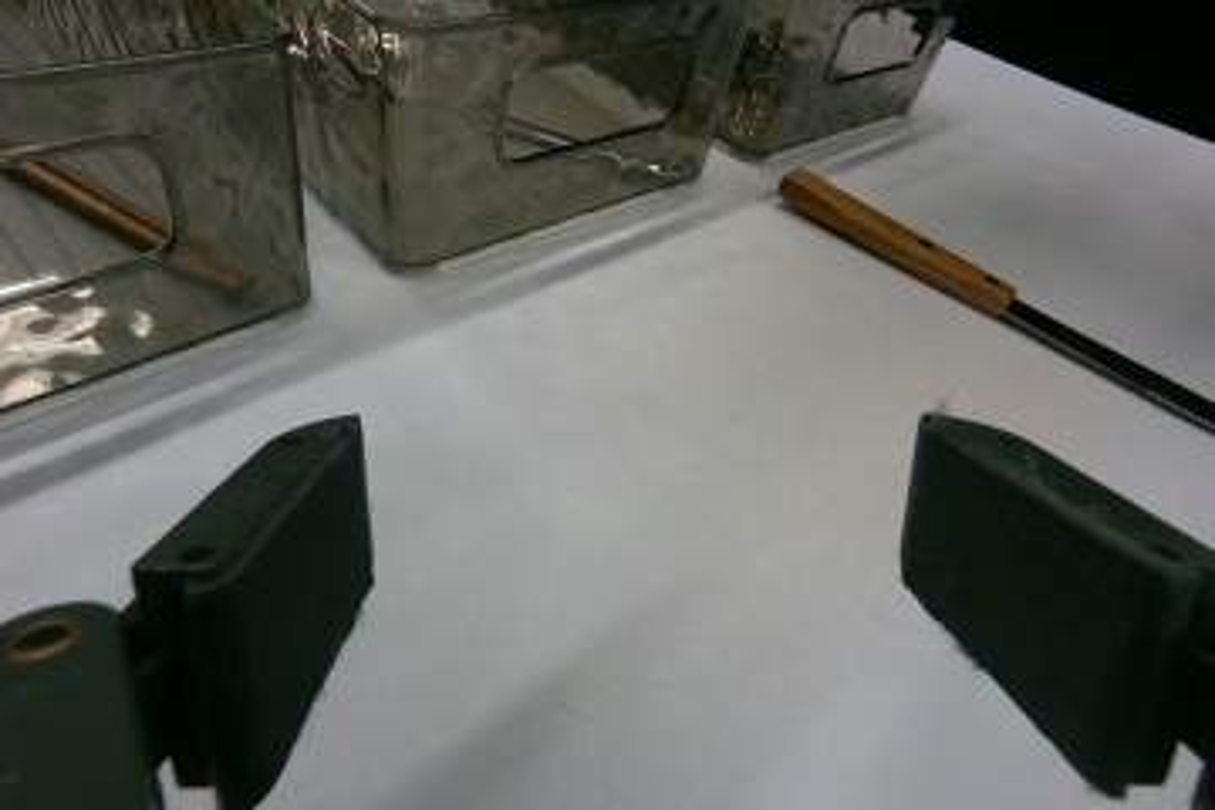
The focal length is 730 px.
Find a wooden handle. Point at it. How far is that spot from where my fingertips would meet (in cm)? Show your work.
Where the fingertips would meet: pixel (646, 447), depth ≈ 11.2 cm
Wooden handle: pixel (939, 268), depth ≈ 27.1 cm
Forward = object depth − fingertip depth = 27.1 − 11.2 = 15.9 cm
Right of the fingertips ≈ 12.5 cm
Down from the fingertips ≈ -5.7 cm
Straight-line distance = √(forward² + right² + down²) = √(15.9² + 12.5² + (-5.7)²) = 21.0 cm
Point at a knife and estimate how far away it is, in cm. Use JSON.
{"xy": [865, 227], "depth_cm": 28.2}
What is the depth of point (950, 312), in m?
0.27
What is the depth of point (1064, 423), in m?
0.23
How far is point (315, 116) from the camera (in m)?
0.23
